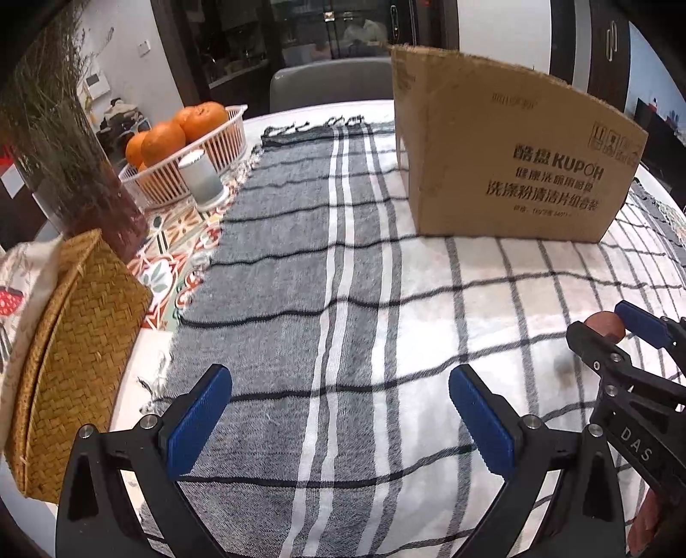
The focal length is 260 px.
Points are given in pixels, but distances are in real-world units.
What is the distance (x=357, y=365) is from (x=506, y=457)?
112mm

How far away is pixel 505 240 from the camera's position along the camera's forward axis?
204mm

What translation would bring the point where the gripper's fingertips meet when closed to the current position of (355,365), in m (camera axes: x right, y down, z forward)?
(0.010, 0.011, 0.029)

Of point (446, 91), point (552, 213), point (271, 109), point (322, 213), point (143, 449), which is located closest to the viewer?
point (143, 449)

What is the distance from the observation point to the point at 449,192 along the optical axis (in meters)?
0.173

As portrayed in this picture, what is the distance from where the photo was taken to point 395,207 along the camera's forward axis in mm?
244

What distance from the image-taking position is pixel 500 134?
0.125 m

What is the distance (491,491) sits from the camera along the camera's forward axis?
10.0 cm

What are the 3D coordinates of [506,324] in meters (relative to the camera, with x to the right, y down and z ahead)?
(0.119, 0.023, 0.160)

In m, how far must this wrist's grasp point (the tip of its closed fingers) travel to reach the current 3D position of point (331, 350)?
0.034

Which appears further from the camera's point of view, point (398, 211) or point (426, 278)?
point (398, 211)

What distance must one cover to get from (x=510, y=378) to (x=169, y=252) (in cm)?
35.2

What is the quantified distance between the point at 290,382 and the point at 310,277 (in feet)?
0.280

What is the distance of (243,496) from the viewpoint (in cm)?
11.7

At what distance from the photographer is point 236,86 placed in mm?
1521

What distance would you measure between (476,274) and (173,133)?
0.401m

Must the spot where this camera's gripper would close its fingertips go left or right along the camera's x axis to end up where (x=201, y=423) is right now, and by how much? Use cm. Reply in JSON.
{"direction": "left", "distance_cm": 5.0}

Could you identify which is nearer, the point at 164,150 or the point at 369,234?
the point at 369,234

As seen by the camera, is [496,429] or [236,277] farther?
[236,277]

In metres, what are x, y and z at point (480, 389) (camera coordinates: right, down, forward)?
(0.054, 0.037, 0.085)

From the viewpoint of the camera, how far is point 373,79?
1.580 ft

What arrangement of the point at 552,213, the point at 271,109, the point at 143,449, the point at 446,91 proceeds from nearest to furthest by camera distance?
1. the point at 143,449
2. the point at 446,91
3. the point at 552,213
4. the point at 271,109

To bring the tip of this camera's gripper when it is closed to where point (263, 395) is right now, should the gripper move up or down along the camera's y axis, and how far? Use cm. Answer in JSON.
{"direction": "down", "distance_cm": 3.2}

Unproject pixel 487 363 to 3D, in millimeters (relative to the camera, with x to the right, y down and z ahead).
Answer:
(96, 46, 148)

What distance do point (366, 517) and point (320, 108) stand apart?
669mm

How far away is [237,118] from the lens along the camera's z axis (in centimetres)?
32.3
